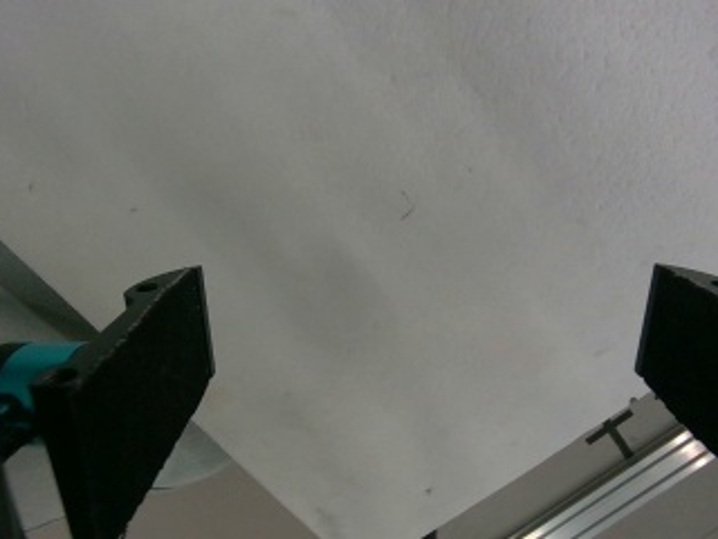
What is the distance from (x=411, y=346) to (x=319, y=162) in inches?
2.50

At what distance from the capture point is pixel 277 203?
5.57 inches

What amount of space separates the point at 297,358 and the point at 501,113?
0.313 feet

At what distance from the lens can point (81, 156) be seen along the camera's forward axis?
0.448 feet

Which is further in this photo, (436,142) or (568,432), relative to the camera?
(568,432)

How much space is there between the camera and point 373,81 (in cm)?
13.4

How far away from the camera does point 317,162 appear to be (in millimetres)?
139

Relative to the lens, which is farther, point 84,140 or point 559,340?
point 559,340

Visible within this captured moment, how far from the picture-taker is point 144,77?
5.19 inches

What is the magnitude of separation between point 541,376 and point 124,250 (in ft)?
0.45

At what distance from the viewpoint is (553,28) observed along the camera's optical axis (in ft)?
0.43

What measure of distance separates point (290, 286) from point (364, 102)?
0.189 feet

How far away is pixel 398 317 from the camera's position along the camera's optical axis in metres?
0.15

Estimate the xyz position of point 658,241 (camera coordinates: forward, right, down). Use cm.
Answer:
(14.9, 9.4, -0.9)

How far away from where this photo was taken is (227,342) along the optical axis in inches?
5.98

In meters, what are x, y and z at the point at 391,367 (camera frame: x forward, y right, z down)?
(0.156, 0.011, 0.031)
